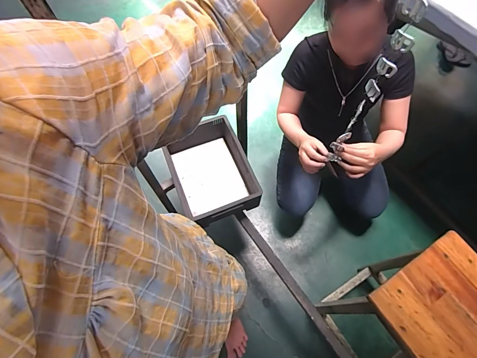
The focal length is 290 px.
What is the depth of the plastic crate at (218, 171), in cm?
100.7
